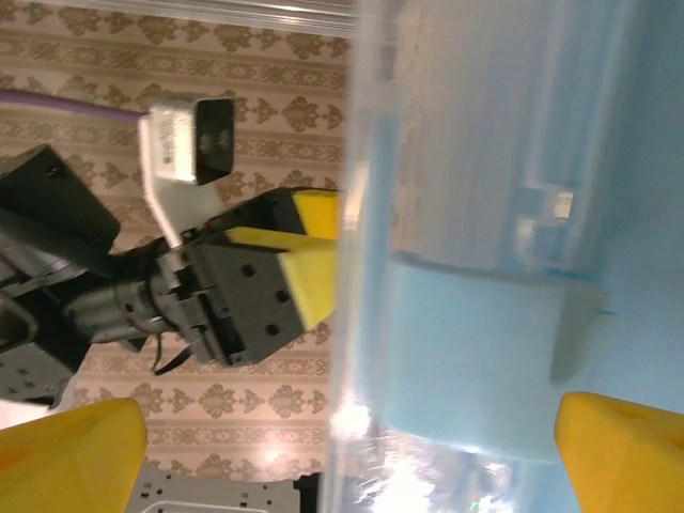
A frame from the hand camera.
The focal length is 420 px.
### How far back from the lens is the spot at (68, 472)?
The depth is 6.9 cm.

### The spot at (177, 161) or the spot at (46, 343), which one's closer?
That would be the spot at (177, 161).

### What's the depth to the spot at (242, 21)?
Roughly 77.3 cm.

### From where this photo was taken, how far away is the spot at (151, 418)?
The depth is 79.6 cm.

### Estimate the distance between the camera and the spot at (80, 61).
74.6 cm or so.

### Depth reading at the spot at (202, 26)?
It's about 77.2 cm away.

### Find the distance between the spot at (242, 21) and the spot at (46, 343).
I get 71.9 cm.

